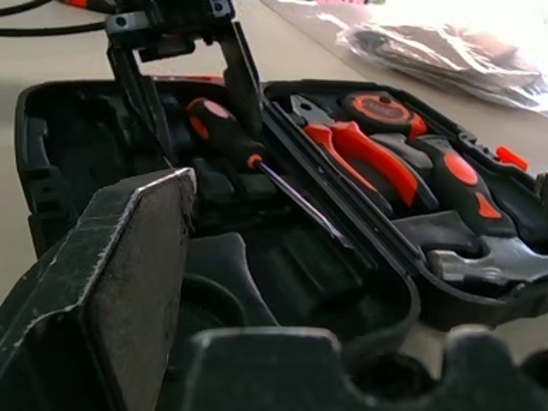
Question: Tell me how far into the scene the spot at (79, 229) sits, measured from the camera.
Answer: 0.07 m

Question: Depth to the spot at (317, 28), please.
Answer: 0.68 m

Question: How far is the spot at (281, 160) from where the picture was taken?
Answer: 0.32 m

